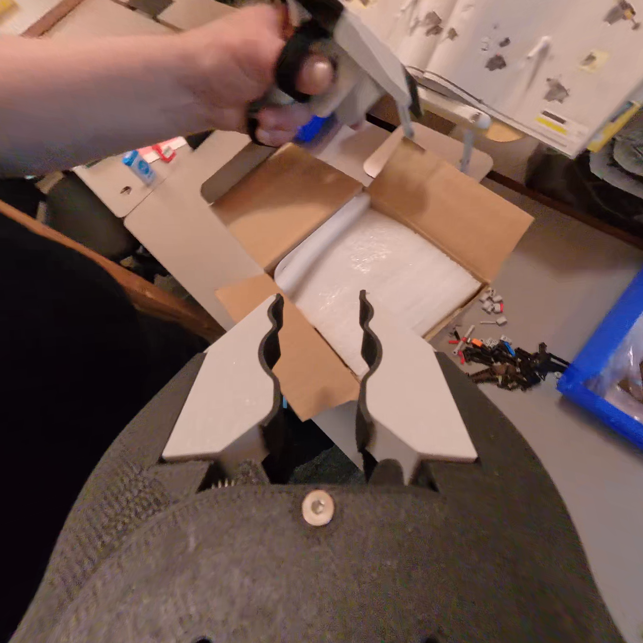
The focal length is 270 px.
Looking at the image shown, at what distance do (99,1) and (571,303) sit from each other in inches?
79.92

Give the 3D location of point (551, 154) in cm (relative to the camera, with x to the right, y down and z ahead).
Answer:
(38.2, -27.9, 44.9)

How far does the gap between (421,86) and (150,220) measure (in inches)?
26.14

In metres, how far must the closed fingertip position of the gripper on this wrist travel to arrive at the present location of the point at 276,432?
0.092

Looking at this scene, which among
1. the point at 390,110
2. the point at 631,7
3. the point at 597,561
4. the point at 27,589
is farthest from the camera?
the point at 390,110

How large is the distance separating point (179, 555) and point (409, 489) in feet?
0.135

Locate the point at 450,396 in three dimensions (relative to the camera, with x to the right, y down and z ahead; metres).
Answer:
(0.037, 0.021, 0.077)

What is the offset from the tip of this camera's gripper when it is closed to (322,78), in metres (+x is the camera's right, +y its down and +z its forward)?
(0.000, -0.159, 0.041)

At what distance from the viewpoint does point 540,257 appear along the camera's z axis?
47.7 cm

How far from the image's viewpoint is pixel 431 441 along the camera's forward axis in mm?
65

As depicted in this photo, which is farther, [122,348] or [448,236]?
[122,348]

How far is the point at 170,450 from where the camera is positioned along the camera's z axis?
0.062m

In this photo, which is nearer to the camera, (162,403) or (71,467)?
(162,403)

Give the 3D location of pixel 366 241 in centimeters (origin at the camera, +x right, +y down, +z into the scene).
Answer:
(4.1, -7.3, 24.7)

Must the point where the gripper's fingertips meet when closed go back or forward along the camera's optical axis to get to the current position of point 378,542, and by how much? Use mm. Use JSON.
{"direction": "back", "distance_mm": 107}

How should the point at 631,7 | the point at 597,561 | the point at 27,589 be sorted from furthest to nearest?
the point at 597,561 → the point at 631,7 → the point at 27,589

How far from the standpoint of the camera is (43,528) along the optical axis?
16.4 centimetres

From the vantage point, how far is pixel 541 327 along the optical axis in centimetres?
44.4

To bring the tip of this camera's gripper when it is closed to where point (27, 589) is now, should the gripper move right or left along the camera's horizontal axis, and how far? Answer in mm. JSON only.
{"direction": "left", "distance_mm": 169}

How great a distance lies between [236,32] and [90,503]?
0.293 metres

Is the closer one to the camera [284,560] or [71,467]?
[284,560]

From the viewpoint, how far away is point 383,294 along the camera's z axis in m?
0.227

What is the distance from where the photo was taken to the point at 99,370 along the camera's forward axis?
22.6cm

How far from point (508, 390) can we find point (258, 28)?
52.6cm

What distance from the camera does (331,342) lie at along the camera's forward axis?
22.3 cm

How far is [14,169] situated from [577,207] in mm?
786

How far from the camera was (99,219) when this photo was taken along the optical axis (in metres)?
1.057
